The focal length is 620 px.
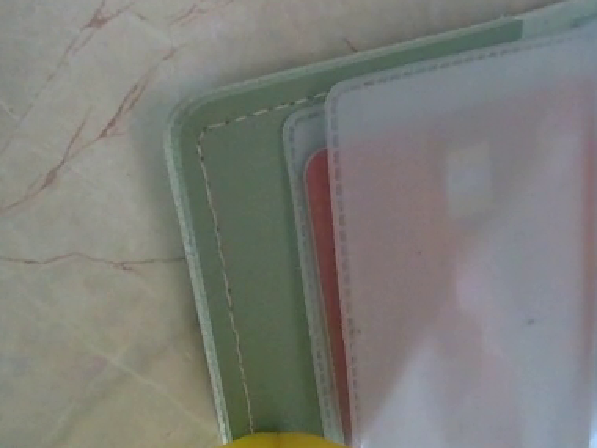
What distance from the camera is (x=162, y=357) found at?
0.082 meters

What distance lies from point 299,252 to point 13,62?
0.042m

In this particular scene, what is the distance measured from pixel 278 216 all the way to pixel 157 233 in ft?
0.052

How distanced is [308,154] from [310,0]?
0.81 inches

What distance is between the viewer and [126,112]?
0.237ft

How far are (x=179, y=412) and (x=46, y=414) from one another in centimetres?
1.8

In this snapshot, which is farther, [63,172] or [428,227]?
[428,227]

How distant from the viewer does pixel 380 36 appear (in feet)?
0.295

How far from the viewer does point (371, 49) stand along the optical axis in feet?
0.293

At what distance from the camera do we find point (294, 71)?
0.270 feet

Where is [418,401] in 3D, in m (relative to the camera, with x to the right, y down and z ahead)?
(0.019, 0.028, 0.098)

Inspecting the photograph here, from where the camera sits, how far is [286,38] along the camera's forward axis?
0.267 feet

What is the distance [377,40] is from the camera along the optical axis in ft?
0.294

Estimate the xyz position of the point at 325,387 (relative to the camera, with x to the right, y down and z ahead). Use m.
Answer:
(0.004, 0.024, 0.091)

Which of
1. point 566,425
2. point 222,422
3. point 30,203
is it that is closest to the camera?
point 30,203

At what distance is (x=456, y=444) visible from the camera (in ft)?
0.341

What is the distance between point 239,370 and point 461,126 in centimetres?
4.7

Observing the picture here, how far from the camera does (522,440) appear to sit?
112 millimetres

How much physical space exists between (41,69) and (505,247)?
7.1cm

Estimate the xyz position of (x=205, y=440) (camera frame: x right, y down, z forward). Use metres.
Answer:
(-0.014, 0.032, 0.089)

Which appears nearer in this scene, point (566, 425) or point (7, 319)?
point (7, 319)

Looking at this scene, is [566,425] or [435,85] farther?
[566,425]

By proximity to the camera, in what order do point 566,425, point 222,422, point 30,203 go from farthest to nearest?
point 566,425
point 222,422
point 30,203
